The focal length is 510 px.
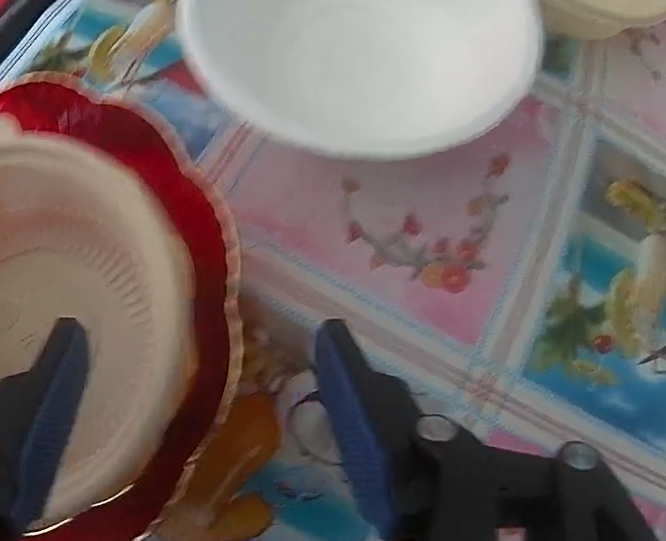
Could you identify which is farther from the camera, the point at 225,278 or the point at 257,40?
the point at 257,40

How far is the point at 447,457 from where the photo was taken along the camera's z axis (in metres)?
0.080

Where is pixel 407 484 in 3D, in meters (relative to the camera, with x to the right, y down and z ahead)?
(0.013, 0.034, 0.078)

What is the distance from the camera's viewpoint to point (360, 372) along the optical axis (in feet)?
0.341

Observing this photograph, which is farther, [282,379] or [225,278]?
[282,379]

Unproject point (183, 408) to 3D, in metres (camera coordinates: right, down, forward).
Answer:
(-0.044, 0.044, 0.150)

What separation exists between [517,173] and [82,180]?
0.599 feet

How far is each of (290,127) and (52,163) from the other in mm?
80

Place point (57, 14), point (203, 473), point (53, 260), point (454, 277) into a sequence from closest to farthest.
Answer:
1. point (53, 260)
2. point (203, 473)
3. point (454, 277)
4. point (57, 14)

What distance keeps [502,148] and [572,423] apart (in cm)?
12.5

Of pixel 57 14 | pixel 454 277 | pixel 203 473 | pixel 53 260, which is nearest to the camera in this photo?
pixel 53 260

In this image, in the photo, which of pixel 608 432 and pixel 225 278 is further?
pixel 608 432

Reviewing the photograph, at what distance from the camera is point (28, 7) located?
239mm

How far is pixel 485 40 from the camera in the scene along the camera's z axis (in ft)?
0.669

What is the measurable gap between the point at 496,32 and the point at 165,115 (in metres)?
0.157

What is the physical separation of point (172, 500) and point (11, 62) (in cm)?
24.5

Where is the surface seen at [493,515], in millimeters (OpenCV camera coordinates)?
(25, 36, 67)

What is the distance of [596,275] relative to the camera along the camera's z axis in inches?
8.40

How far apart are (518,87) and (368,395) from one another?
131 millimetres

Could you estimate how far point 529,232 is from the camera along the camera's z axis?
0.217 metres

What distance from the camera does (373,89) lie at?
9.05 inches

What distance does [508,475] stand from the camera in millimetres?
79

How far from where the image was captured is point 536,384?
0.655 ft
